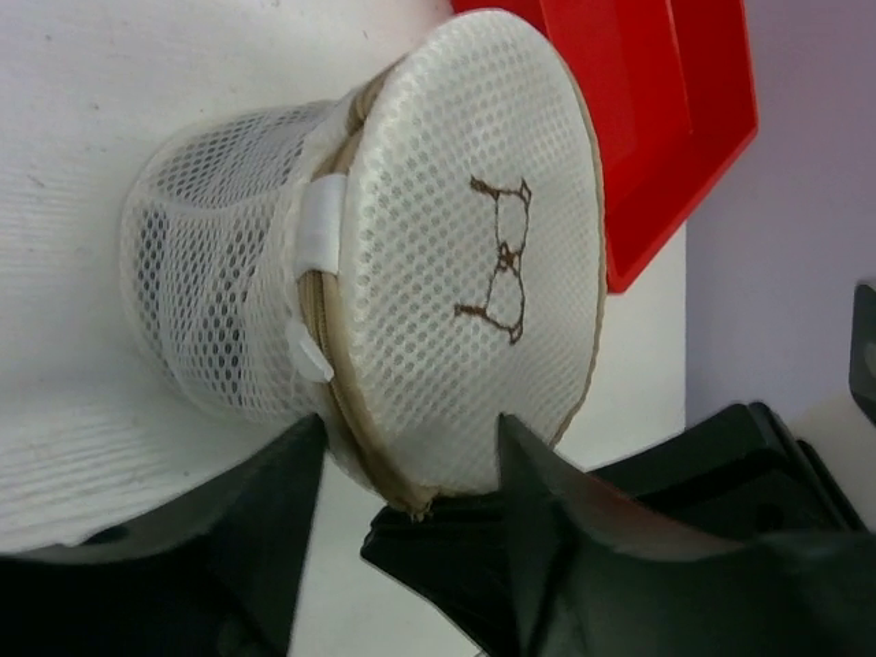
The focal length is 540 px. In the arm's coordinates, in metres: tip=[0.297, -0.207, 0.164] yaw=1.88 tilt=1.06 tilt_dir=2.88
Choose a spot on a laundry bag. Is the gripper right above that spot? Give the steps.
Laundry bag: at (375, 260)
Going straight down, the gripper lands at: (417, 420)
Gap right in the image ≈ -0.020 m
Gap up in the image ≈ 0.042 m
Image right, in the arm's axes = (cos(yaw), sin(yaw)) = (cos(1.88), sin(1.88)) = (-0.304, 0.953)
Image up, in the arm's axes = (-sin(yaw), cos(yaw)) = (-0.953, -0.304)
Move = gap right × image right + gap up × image up = -0.020 × (-0.304, 0.953) + 0.042 × (-0.953, -0.304) = (-0.034, -0.032) m
New position = tip + move = (0.297, -0.207) + (-0.034, -0.032) = (0.263, -0.239) m
Length of the move = √((-0.034)² + (-0.032)²) = 0.047 m
Lined up (within 0.02 m)? 0.047 ≥ 0.02, so no
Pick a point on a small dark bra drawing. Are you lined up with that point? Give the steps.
Small dark bra drawing: at (509, 256)
Going straight down, the gripper lands at: (417, 420)
Gap right in the image ≈ 0.034 m
Gap up in the image ≈ 0.049 m
Image right, in the arm's axes = (cos(yaw), sin(yaw)) = (cos(1.88), sin(1.88)) = (-0.304, 0.953)
Image up, in the arm's axes = (-sin(yaw), cos(yaw)) = (-0.953, -0.304)
Move = gap right × image right + gap up × image up = 0.034 × (-0.304, 0.953) + 0.049 × (-0.953, -0.304) = (-0.057, 0.018) m
New position = tip + move = (0.297, -0.207) + (-0.057, 0.018) = (0.240, -0.189) m
Length of the move = √((-0.057)² + 0.018²) = 0.060 m
Lined up (within 0.02 m)? 0.060 ≥ 0.02, so no
